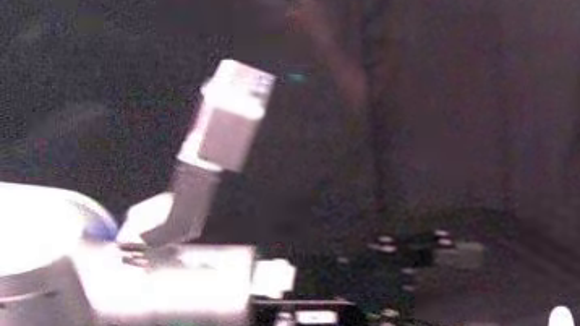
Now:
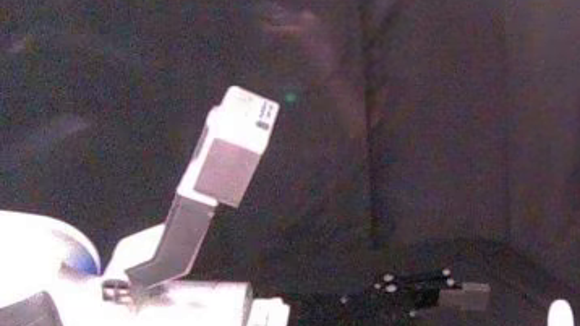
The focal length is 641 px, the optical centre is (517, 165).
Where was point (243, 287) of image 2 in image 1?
[248, 249]
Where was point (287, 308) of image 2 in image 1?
[293, 269]
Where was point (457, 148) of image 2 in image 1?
[458, 120]
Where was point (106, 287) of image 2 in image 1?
[123, 250]
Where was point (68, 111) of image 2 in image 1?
[83, 95]
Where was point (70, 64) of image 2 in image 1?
[82, 50]
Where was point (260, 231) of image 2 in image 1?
[271, 205]
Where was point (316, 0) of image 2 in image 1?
out of view
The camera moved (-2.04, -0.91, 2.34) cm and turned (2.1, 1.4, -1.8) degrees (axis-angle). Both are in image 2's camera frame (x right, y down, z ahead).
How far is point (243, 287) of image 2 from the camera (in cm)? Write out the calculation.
Same point in image 1: (248, 249)
Lens distortion: small
Corrected for the turn = (248, 249) rotated by (-2.1, -1.4, 1.8) degrees = (225, 265)
Shift in y = 265 − 287 = -22 px
Pixels from centre = 265 − 165 = 100 px
Depth = (focal length × move down − pixels from centre × move ahead) ÷ shift = (641 × (-0.91) − 100 × 2.34) ÷ (-22) = (-583.31 − 234) ÷ (-22) = -817.31 ÷ (-22) = 37.2 cm
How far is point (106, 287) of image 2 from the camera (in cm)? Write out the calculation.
Same point in image 1: (123, 250)
Lens distortion: small
Corrected for the turn = (123, 250) rotated by (-2.1, -1.4, 1.8) degrees = (96, 263)
Shift in y = 263 − 287 = -24 px
Pixels from centre = 263 − 165 = 98 px
Depth = (focal length × move down − pixels from centre × move ahead) ÷ shift = (641 × (-0.91) − 98 × 2.34) ÷ (-24) = (-583.31 − 229.32) ÷ (-24) = -812.63 ÷ (-24) = 33.9 cm
